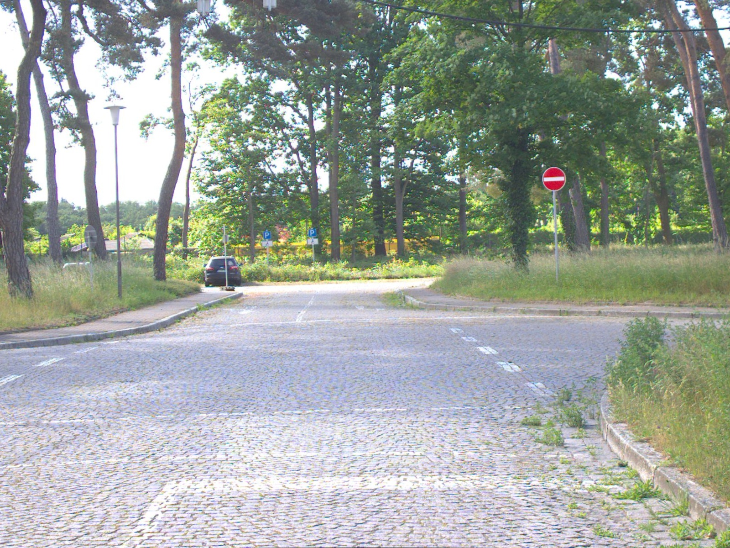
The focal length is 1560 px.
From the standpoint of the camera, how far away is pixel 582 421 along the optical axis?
42.3 ft

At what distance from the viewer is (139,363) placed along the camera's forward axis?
829 inches

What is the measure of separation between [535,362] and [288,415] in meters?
6.35

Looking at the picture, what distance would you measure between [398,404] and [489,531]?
646 centimetres

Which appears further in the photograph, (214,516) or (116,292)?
(116,292)

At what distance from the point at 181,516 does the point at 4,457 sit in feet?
11.6

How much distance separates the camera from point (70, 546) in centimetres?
811

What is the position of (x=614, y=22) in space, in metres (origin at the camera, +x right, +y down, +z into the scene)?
(6.47, -6.48, 40.58)

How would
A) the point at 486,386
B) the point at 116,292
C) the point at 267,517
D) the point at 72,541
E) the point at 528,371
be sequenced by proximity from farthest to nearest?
the point at 116,292
the point at 528,371
the point at 486,386
the point at 267,517
the point at 72,541

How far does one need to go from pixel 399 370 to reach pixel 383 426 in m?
5.70

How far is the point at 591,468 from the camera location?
10856mm

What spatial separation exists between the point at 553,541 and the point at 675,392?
3896 mm

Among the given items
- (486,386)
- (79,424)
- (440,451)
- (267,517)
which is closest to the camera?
(267,517)

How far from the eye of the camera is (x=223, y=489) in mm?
9861

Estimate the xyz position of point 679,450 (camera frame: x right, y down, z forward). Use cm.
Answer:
(206, 115, 1026)

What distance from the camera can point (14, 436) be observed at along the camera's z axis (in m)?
13.3

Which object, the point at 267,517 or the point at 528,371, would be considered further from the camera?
the point at 528,371

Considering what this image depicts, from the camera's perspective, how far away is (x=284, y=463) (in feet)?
36.1

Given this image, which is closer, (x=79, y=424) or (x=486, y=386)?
(x=79, y=424)

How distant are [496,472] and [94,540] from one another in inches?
129

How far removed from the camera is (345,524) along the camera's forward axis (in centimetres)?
855

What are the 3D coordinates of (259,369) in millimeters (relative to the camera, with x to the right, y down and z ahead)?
(-1324, 1188, 19584)

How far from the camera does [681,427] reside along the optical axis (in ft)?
33.0
